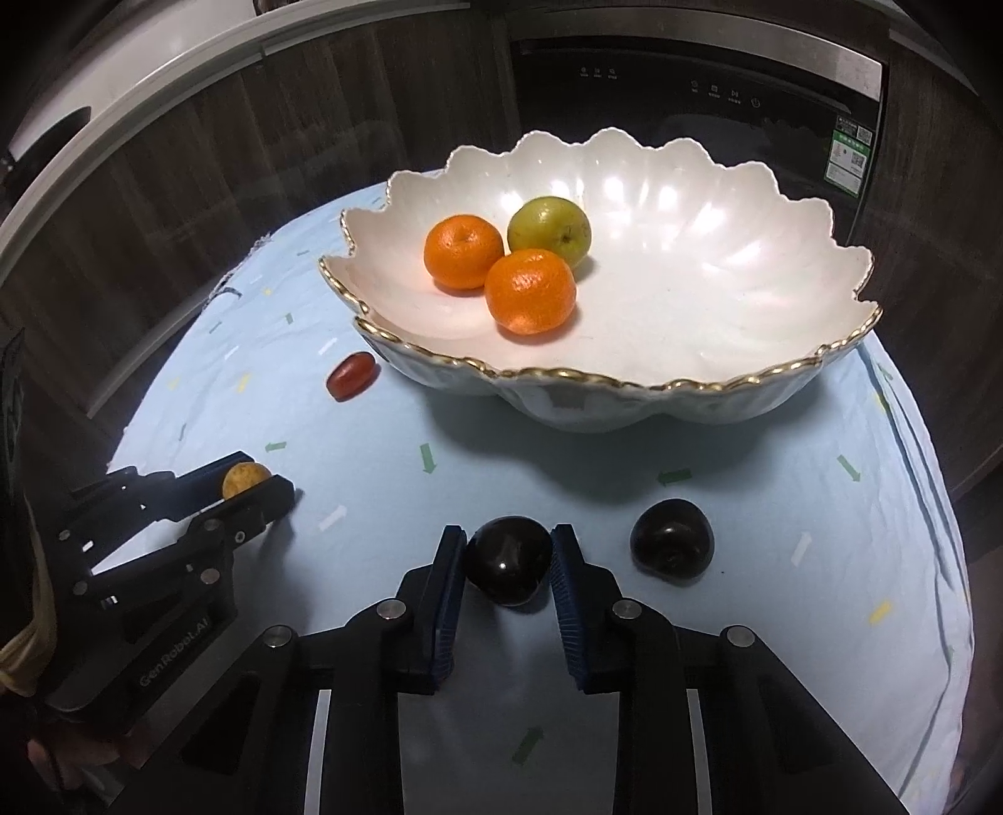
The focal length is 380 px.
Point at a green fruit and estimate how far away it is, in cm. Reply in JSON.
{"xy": [550, 227], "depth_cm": 17.9}
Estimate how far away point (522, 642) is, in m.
0.113
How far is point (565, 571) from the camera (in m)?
0.091
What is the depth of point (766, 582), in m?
0.108
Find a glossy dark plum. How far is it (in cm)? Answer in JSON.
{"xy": [509, 560], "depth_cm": 10.9}
